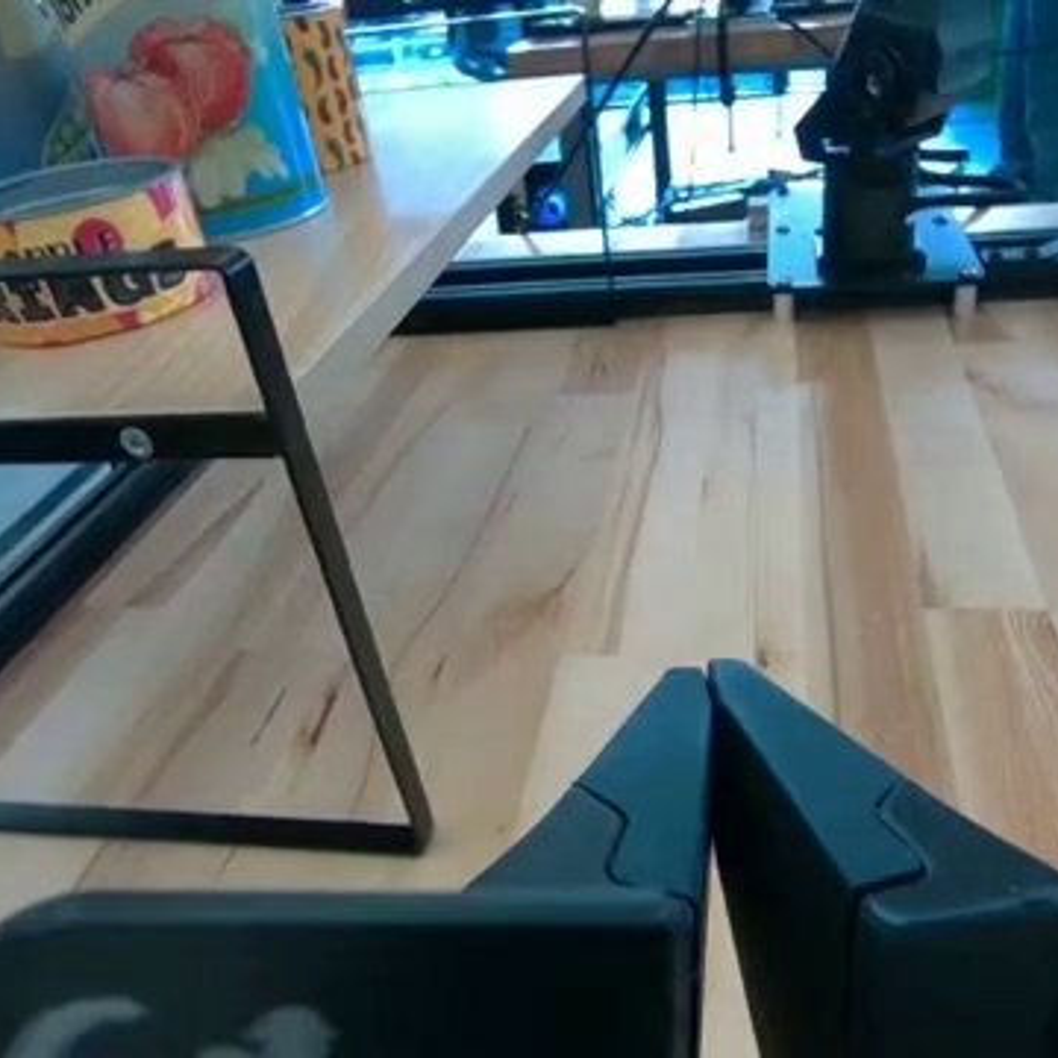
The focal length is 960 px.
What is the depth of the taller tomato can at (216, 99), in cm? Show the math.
Physical size ≈ 6.1 cm
Endpoints: (99, 131), (292, 79)
Size in the image = √((292 - 99)² + (131 - 79)²) = 200 px
Distance = focal length × physical size / size in the image = 960 × 6.1 / 200 = 29.3 cm
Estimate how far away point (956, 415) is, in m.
0.46
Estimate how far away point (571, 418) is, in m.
0.50
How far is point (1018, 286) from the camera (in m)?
0.57
